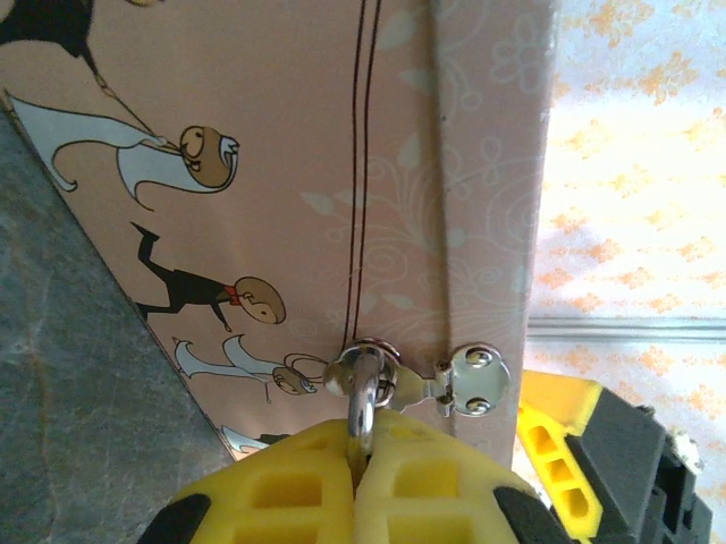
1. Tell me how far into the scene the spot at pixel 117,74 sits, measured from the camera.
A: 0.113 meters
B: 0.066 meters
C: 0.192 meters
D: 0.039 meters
B: 0.066 meters
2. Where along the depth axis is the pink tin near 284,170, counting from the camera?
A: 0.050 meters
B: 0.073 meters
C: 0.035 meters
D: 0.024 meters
B: 0.073 meters
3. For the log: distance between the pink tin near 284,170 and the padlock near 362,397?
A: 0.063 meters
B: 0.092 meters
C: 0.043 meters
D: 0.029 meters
C: 0.043 meters
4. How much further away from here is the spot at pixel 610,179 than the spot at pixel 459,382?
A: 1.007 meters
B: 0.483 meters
B: 0.483 meters
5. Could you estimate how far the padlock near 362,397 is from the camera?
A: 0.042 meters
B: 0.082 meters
B: 0.082 meters
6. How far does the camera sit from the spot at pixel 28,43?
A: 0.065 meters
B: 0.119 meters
A: 0.065 meters
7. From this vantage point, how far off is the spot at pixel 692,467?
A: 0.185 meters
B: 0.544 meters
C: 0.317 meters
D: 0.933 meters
A: 0.185 meters
